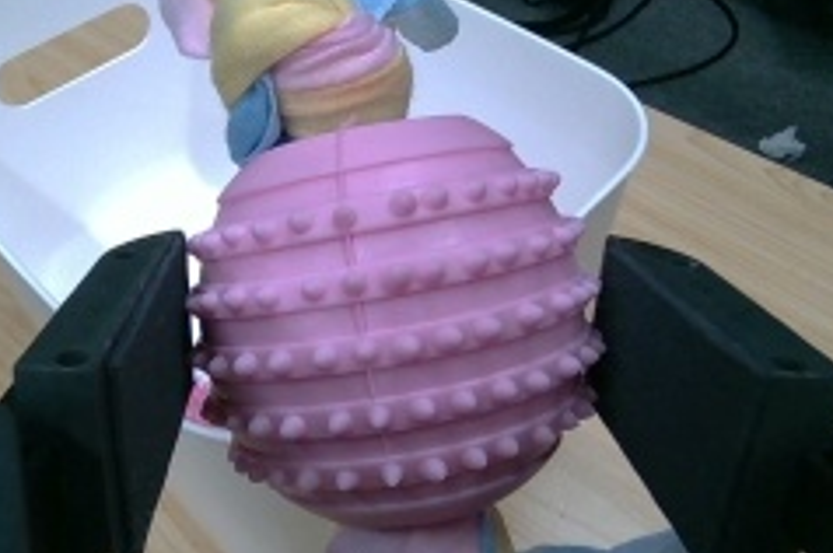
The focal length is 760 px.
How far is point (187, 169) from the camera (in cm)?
43.0
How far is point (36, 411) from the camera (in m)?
0.069
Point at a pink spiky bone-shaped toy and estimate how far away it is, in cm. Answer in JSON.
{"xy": [397, 288], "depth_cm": 8.1}
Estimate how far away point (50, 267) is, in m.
0.387
